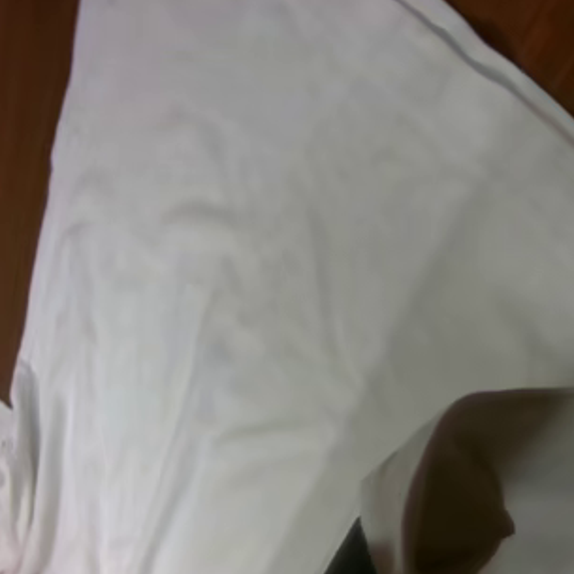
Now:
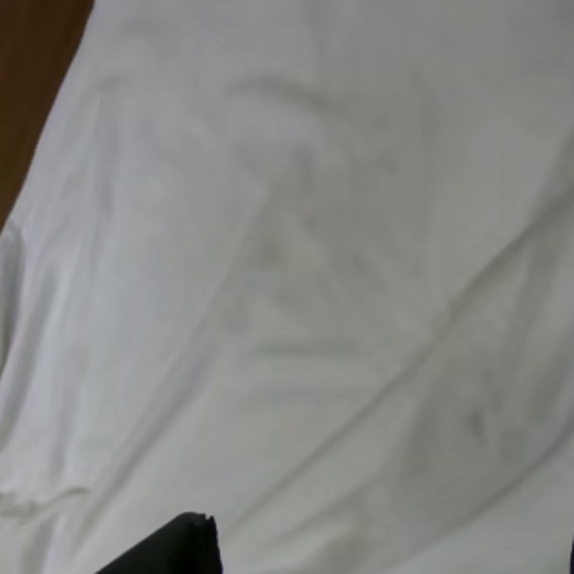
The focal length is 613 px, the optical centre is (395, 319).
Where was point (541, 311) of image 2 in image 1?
[429, 365]
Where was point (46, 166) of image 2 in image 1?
[38, 306]
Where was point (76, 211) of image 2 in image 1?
[68, 341]
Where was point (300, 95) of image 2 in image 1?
[216, 214]
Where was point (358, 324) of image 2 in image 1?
[298, 401]
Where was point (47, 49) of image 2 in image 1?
[23, 206]
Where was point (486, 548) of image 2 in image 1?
out of view
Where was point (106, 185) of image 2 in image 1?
[87, 314]
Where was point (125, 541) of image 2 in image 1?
out of view
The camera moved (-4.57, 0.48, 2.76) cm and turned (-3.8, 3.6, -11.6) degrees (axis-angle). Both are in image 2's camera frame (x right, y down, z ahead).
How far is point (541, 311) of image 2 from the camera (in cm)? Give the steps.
In image 1: (429, 365)
Lens distortion: small
Corrected for the turn = (429, 365) rotated by (3.8, -3.6, 11.6) degrees = (385, 326)
Parallax in x = 385 - 541 = -156 px
Pixels from centre = 385 - 395 = -10 px
Depth = (focal length * move right - pixels from centre * move ahead) / parallax = (613 * (-4.57) - (-10) * 2.76) / (-156) = (-2801.41 - (-27.6)) / (-156) = -2773.81 / (-156) = 17.8 cm
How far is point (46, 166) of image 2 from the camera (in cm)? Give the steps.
In image 1: (38, 306)
Lens distortion: small
Corrected for the turn = (38, 306) rotated by (3.8, -3.6, 11.6) degrees = (-4, 185)
Parallax in x = -4 - 46 = -50 px
Pixels from centre = -4 - 395 = -399 px
Depth = (focal length * move right - pixels from centre * move ahead) / parallax = (613 * (-4.57) - (-399) * 2.76) / (-50) = (-2801.41 - (-1101.24)) / (-50) = -1700.17 / (-50) = 34.0 cm
